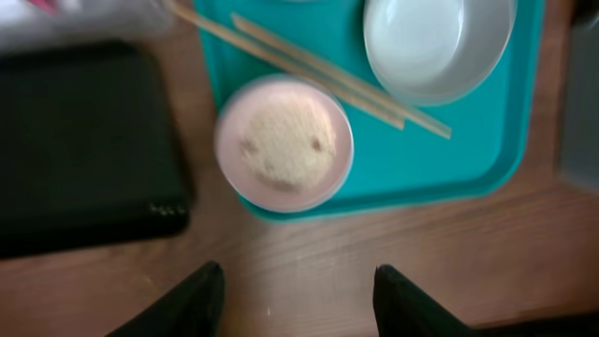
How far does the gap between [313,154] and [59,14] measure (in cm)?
24.3

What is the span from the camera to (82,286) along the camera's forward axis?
36.6 cm

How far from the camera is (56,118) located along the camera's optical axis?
0.971ft

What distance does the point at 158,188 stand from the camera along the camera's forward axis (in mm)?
326

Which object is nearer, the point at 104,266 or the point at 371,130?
the point at 371,130

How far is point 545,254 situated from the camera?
381 millimetres

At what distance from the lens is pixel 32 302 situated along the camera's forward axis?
1.210 feet

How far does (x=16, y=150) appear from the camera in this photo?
304 mm

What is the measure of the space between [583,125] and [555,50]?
8.0cm

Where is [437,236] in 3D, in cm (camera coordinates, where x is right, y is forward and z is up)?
(16.6, 36.6, -8.1)

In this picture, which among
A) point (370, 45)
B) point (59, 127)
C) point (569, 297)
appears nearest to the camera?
point (370, 45)

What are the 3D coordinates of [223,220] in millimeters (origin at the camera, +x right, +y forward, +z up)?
(-88, 346, -58)

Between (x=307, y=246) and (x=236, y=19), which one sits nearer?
(x=236, y=19)

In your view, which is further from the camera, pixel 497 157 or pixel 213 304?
pixel 497 157

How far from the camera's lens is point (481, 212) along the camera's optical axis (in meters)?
0.36

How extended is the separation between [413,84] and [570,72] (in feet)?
0.53

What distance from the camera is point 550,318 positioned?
416 millimetres

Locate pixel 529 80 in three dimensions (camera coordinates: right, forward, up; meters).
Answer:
(0.225, 0.296, 0.087)

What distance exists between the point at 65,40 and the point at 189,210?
0.19 m

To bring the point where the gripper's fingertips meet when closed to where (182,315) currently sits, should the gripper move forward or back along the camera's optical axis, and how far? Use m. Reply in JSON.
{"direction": "back", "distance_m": 0.031}

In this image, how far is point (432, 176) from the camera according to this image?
0.34 meters

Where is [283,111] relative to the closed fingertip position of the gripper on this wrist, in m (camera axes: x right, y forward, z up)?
(-0.015, 0.197, 0.089)

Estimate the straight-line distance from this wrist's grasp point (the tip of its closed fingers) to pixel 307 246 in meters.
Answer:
0.27

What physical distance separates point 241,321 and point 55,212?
25.2 centimetres

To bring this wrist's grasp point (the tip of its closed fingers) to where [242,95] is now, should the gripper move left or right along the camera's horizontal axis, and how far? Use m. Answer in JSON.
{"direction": "left", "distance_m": 0.047}

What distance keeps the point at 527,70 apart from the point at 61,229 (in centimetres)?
51.5

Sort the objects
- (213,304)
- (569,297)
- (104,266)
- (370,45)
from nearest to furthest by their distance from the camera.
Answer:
(213,304) → (370,45) → (104,266) → (569,297)
